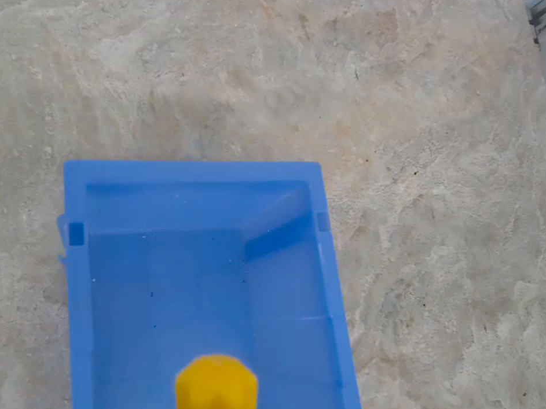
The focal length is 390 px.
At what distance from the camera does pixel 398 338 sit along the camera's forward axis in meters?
0.384

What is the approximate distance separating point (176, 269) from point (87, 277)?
0.418 feet

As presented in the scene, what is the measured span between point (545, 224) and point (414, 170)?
0.632 ft

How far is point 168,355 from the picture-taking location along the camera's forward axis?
285mm

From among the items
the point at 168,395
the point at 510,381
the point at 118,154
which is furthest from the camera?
the point at 510,381

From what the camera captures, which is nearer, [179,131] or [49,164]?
[49,164]

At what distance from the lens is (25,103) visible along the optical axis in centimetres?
28.5

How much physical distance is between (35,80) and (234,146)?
0.174 metres

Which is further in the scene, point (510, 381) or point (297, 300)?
point (510, 381)

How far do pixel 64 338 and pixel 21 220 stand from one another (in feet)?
0.287

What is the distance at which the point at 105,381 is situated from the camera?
0.261 m

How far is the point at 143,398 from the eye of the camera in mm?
270

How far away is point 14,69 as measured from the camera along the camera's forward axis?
0.943 ft

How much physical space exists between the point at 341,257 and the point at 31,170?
27.7 cm

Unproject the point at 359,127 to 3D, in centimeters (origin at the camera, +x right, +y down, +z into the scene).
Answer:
(8.6, -7.4, 42.8)

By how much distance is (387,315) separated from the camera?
15.18 inches

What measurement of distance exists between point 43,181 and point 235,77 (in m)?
0.197

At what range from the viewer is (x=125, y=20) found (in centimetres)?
34.2

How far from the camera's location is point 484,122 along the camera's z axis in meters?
0.517

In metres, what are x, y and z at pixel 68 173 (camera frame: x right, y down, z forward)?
(-0.104, -0.015, 0.185)

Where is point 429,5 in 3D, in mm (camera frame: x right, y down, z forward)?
(189, -232, 530)

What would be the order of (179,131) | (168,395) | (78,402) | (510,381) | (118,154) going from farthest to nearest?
(510,381)
(179,131)
(118,154)
(168,395)
(78,402)
